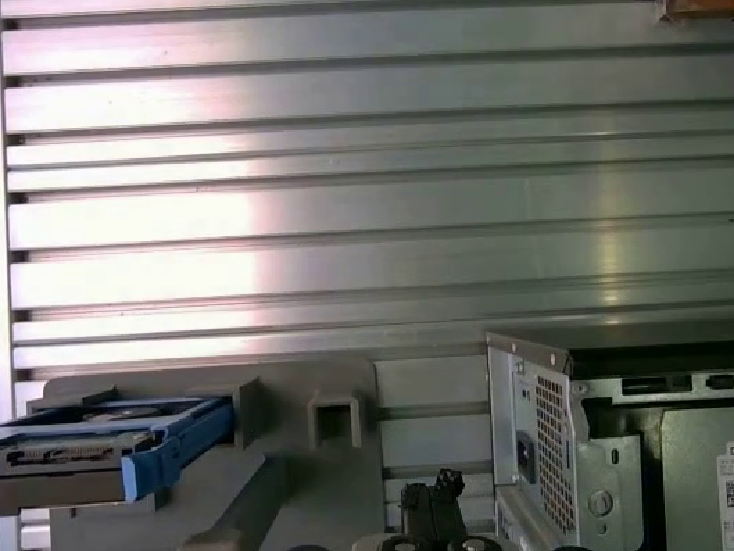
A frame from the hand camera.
Do you think the spot at pixel (42,102) or the spot at pixel (615,369) is closer to the camera? The spot at pixel (615,369) sits closer.
Compute the depth of the spot at pixel (694,49) in camera coordinates. Its depth is about 37.2 cm.
what depth is the spot at pixel (515,461) at Depth: 33.8 cm.
Work out how far the spot at pixel (351,15) is from the camera's viewpoint. I'd say 37.9 cm.
What distance separates the spot at pixel (375,0) from the camera? The spot at pixel (375,0) sits about 37.9 cm away.
Range to the spot at pixel (694,126)? 36.9 cm, roughly.
